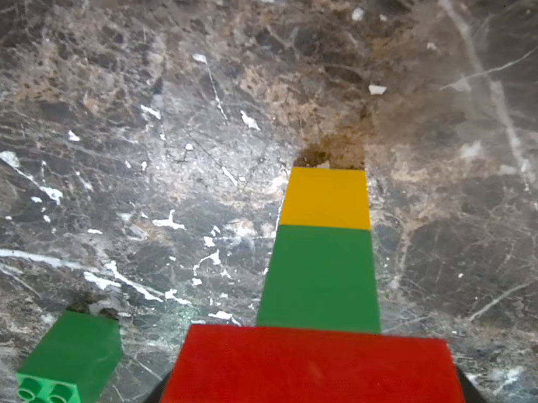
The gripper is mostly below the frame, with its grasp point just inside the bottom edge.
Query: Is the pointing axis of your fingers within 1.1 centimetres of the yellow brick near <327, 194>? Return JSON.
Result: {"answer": false}
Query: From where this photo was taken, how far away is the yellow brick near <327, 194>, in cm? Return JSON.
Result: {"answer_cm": 13.8}
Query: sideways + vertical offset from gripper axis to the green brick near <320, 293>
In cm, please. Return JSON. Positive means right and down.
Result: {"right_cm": 0.1, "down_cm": -1.8}
